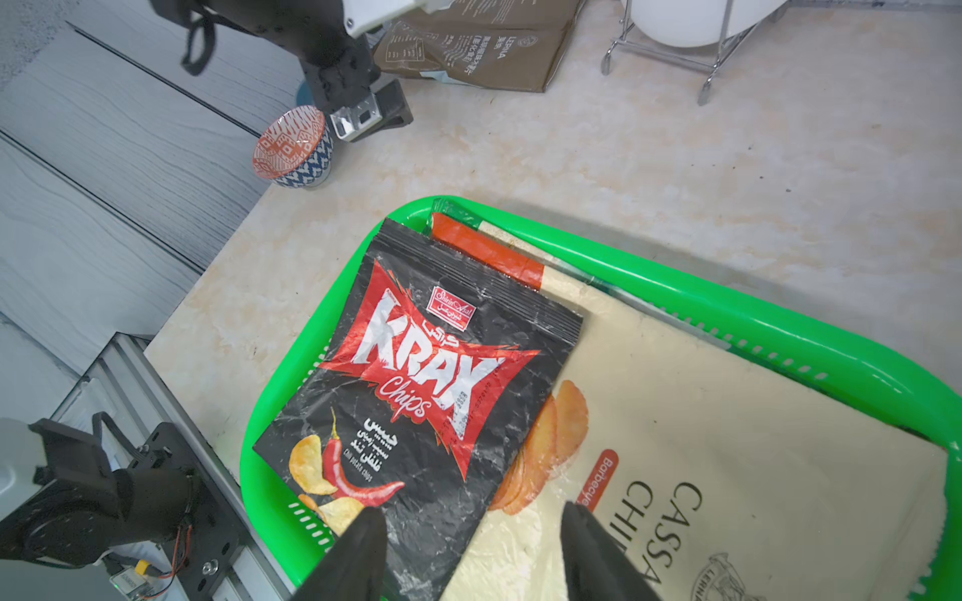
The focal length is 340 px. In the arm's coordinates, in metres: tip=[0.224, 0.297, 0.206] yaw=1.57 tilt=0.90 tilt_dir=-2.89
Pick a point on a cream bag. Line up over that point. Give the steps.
Cream bag: pixel (702, 441)
Spot straight below the gripper: (533, 494)
Gap right in the picture ≈ 0.085 m
Gap up in the picture ≈ 0.023 m
Picture right, in the arm's axes = (cos(yaw), sin(yaw)) = (cos(1.57), sin(1.57)) = (0.001, 1.000)
Picture up, in the arm's axes = (-sin(yaw), cos(yaw)) = (-1.000, 0.001)
Move = gap right · picture right + gap up · picture up = 0.085 · (0.001, 1.000) + 0.023 · (-1.000, 0.001) = (-0.023, 0.085) m
New position = tip + move = (0.224, 0.297) + (-0.023, 0.085) = (0.201, 0.382) m
Length of the move = √((-0.023)² + 0.085²) = 0.088 m
Already lined up (within 0.02 m)? 0.088 ≥ 0.02, so no
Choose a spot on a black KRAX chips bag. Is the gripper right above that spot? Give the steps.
Black KRAX chips bag: pixel (427, 380)
Spot straight below the gripper: (533, 494)
Gap right in the picture ≈ -0.065 m
Gap up in the picture ≈ 0.061 m
Picture right, in the arm's axes = (cos(yaw), sin(yaw)) = (cos(1.57), sin(1.57)) = (0.001, 1.000)
Picture up, in the arm's axes = (-sin(yaw), cos(yaw)) = (-1.000, 0.001)
Move = gap right · picture right + gap up · picture up = -0.065 · (0.001, 1.000) + 0.061 · (-1.000, 0.001) = (-0.061, -0.065) m
New position = tip + move = (0.224, 0.297) + (-0.061, -0.065) = (0.163, 0.232) m
Length of the move = √((-0.061)² + (-0.065)²) = 0.089 m
Lined up (within 0.02 m)? 0.089 ≥ 0.02, so no
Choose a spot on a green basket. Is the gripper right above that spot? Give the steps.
Green basket: pixel (781, 333)
Spot straight below the gripper: (533, 494)
Gap right in the picture ≈ 0.133 m
Gap up in the picture ≈ 0.073 m
Picture right, in the arm's axes = (cos(yaw), sin(yaw)) = (cos(1.57), sin(1.57)) = (0.001, 1.000)
Picture up, in the arm's axes = (-sin(yaw), cos(yaw)) = (-1.000, 0.001)
Move = gap right · picture right + gap up · picture up = 0.133 · (0.001, 1.000) + 0.073 · (-1.000, 0.001) = (-0.073, 0.133) m
New position = tip + move = (0.224, 0.297) + (-0.073, 0.133) = (0.151, 0.430) m
Length of the move = √((-0.073)² + 0.133²) = 0.152 m
Lined up (within 0.02 m)? 0.152 ≥ 0.02, so no
